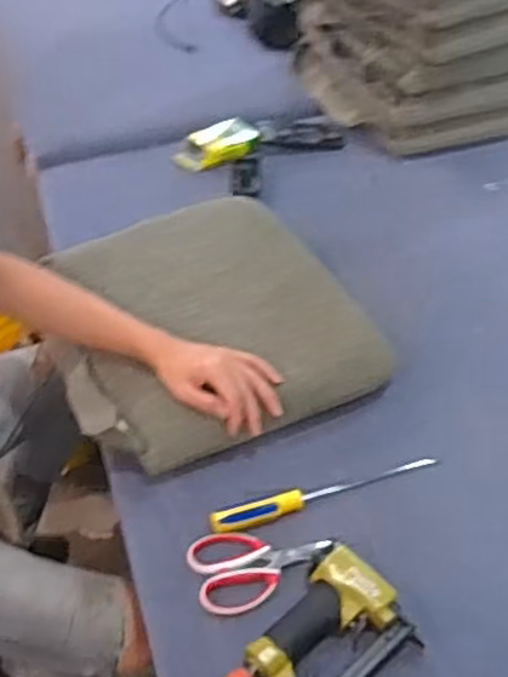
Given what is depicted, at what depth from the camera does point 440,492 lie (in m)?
1.01

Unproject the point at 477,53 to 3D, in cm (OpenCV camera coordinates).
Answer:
(38.9, -50.3, 153.2)

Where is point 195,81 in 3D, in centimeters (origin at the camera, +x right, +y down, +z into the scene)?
(-14.1, -57.8, 184.0)

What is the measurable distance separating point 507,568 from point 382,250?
587mm

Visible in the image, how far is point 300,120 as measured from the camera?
168.5cm

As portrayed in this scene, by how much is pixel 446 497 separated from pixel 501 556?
3.71 inches

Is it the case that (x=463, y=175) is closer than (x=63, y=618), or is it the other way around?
(x=63, y=618)

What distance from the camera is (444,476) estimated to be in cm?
102.5

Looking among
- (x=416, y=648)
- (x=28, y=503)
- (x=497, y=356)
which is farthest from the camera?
(x=28, y=503)

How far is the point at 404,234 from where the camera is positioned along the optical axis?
1389 mm

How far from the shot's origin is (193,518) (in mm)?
945

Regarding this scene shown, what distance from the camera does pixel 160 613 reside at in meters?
0.87

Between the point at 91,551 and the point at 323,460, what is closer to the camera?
the point at 323,460

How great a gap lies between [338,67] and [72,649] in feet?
4.26

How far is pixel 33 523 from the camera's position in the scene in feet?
4.57

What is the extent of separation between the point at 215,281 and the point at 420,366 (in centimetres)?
32.5

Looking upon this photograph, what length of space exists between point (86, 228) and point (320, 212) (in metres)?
0.43

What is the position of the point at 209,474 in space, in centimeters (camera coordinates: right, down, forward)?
(-6.0, 17.8, 100.2)

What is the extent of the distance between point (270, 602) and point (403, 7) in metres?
1.05

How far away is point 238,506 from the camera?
3.116 ft

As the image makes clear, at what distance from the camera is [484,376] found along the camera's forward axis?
3.754ft

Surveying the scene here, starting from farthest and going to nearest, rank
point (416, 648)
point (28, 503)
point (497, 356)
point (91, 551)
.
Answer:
point (91, 551) → point (28, 503) → point (497, 356) → point (416, 648)

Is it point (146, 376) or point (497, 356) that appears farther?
point (497, 356)
